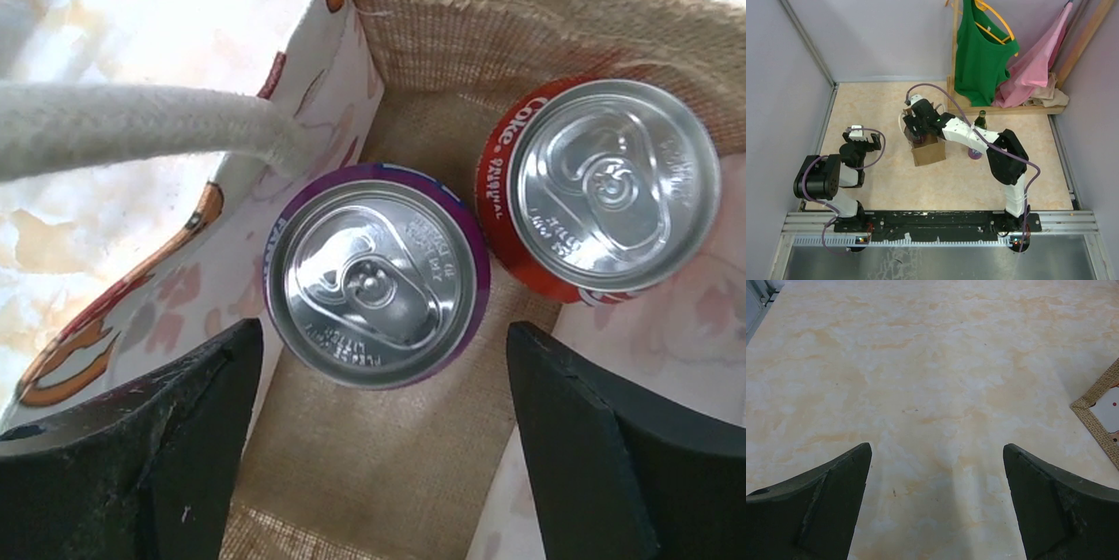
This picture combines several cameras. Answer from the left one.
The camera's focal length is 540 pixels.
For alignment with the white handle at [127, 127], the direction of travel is left.
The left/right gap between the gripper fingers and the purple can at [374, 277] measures 0.002 metres left.
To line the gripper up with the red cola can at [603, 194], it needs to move 0.056 metres right.
